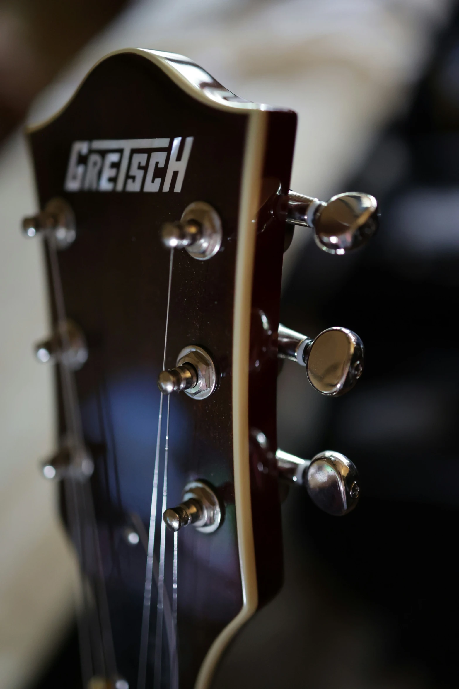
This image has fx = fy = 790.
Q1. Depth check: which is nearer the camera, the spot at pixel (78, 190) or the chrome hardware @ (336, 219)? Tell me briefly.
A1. The chrome hardware @ (336, 219), by the look of it.

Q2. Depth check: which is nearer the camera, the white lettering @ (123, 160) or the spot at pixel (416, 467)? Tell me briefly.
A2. The white lettering @ (123, 160), by the look of it.

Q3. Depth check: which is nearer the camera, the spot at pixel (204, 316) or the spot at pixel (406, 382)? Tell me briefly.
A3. The spot at pixel (204, 316), by the look of it.

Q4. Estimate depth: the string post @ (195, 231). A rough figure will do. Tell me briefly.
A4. About 216 mm.

